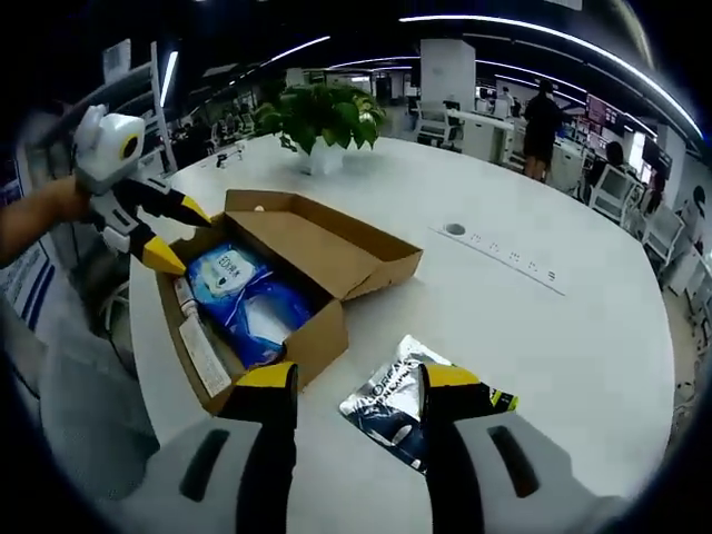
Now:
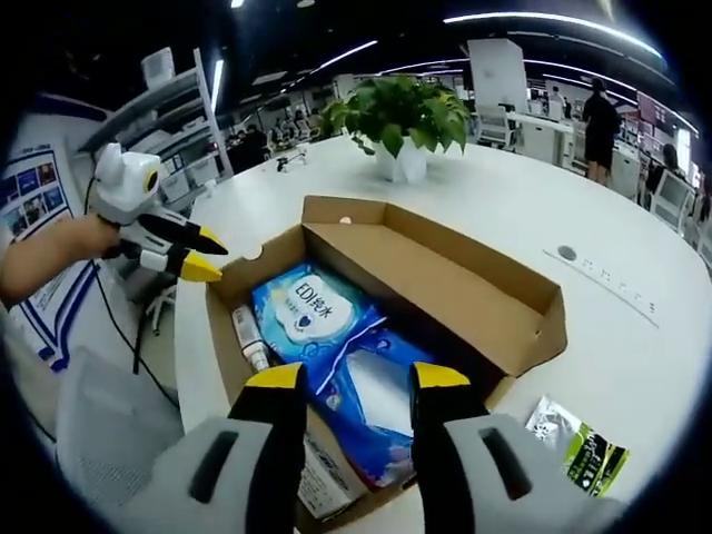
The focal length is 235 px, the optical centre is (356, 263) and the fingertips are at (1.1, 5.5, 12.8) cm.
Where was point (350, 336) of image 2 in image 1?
[247, 284]
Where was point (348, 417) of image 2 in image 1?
[240, 335]
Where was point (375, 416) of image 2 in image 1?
[256, 331]
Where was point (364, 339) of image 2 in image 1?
[258, 287]
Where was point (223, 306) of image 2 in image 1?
[168, 280]
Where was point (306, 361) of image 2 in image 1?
[221, 306]
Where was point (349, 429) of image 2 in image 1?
[240, 343]
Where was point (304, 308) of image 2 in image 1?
[223, 273]
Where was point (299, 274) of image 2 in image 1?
[223, 250]
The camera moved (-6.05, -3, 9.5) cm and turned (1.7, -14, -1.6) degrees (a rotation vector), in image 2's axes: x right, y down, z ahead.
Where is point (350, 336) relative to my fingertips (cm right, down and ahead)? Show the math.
In image 1: (247, 284)
Lens distortion: small
Corrected for the turn = (247, 284) rotated by (-1.7, 14, 1.6) degrees = (310, 287)
Parallax in y = 287 − 336 = -49 px
Pixels from centre = 287 − 263 = 24 px
Depth = (focal length × move down − pixels from centre × move ahead) ÷ parallax = (235 × (-3) − 24 × 9.5) ÷ (-49) = (-705 − 228) ÷ (-49) = -933 ÷ (-49) = 19.0 cm
Right of the camera ≈ -0.5 cm
Down from the camera ≈ 6.1 cm
From the fingertips = (right, down, depth) − fingertips = (-0.5, 6.1, 19.0) − (1.1, 5.5, 12.8) = (-1.6, 0.6, 6.2) cm
Would closing now pinch that exact spot? no
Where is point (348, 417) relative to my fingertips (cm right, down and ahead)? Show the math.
In image 1: (240, 335)
Lens distortion: too large to triangulate
Depth by eye ≈ 13.8 cm
Right of the camera ≈ -0.5 cm
Down from the camera ≈ 10.8 cm
From the fingertips = (right, down, depth) − fingertips = (-0.5, 10.8, 13.8) − (1.1, 5.5, 12.8) = (-1.6, 5.3, 1.0) cm
Would closing now pinch that exact spot? no
